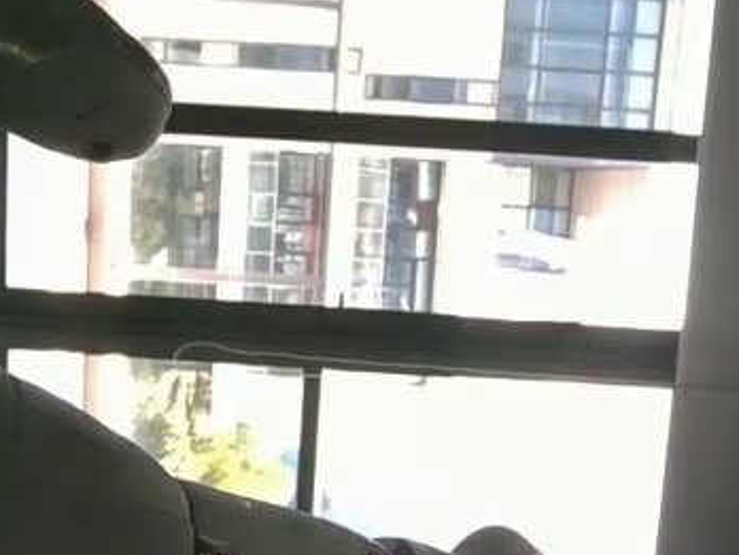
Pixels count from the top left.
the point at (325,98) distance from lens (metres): 2.54
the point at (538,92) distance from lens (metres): 2.52
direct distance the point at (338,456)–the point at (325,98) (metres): 1.00
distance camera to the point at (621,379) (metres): 2.48
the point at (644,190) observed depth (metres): 2.53
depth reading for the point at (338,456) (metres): 2.61
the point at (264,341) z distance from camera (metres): 2.57
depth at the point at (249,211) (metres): 2.57
